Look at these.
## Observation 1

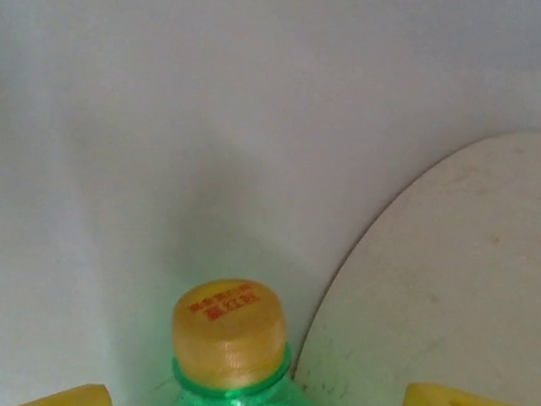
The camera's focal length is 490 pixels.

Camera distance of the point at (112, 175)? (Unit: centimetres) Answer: approximately 13.2 cm
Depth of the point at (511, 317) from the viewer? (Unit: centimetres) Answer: approximately 13.3 cm
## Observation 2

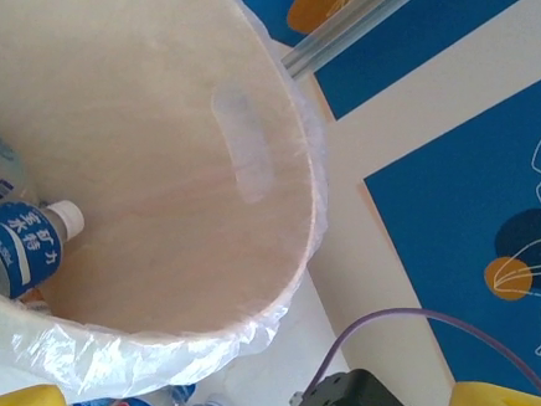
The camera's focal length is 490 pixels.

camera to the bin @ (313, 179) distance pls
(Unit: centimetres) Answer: approximately 28.0 cm
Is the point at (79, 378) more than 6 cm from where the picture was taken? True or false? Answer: true
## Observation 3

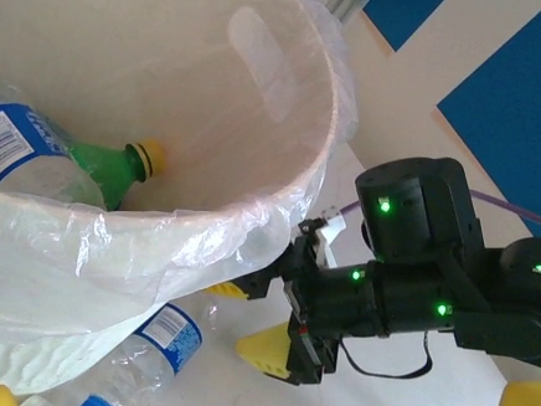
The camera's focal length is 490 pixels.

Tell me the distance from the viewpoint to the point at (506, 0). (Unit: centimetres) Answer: approximately 67.5 cm
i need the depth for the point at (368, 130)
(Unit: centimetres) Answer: approximately 85.1 cm
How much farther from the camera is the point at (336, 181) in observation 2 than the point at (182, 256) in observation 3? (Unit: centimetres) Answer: 68.1 cm
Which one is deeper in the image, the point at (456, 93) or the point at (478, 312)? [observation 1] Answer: the point at (456, 93)
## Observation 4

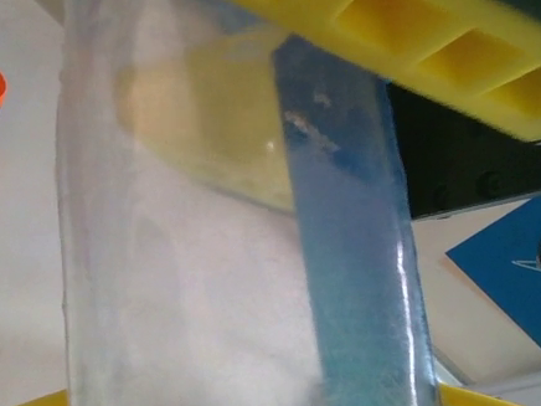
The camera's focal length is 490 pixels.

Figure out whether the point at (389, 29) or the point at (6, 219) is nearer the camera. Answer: the point at (389, 29)
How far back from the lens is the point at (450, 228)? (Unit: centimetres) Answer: approximately 66.6 cm
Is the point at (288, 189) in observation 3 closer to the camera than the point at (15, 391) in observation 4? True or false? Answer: true
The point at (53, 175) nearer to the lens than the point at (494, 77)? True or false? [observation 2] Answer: true
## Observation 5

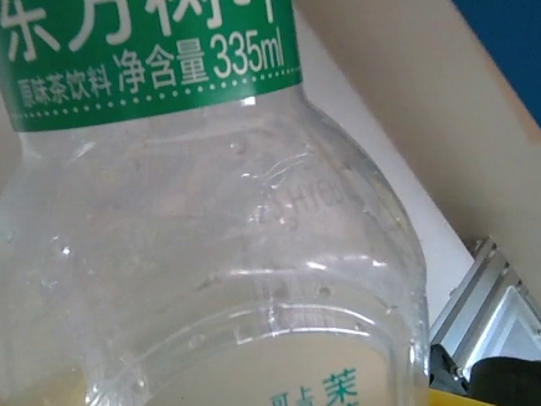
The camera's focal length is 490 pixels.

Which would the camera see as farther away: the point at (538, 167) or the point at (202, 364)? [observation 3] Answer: the point at (538, 167)
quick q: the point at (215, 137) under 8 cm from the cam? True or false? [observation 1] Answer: false
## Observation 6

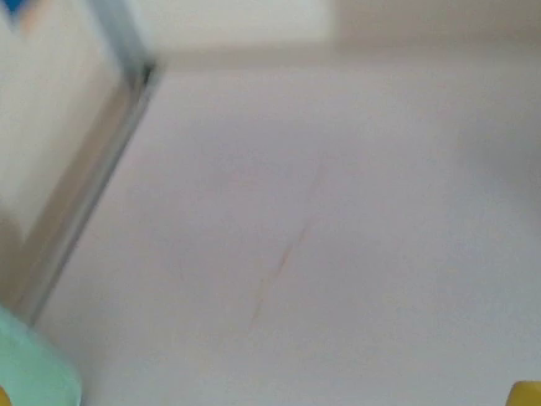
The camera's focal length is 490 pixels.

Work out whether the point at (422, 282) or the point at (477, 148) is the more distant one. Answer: the point at (477, 148)
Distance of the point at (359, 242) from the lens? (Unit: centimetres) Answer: approximately 38.0 cm
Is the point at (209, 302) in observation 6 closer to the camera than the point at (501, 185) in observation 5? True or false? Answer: true
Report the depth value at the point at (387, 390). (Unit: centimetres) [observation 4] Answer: approximately 6.8 cm
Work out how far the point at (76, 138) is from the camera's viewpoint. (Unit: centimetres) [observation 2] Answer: approximately 38.1 cm
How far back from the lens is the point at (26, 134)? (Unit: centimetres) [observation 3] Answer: approximately 27.7 cm
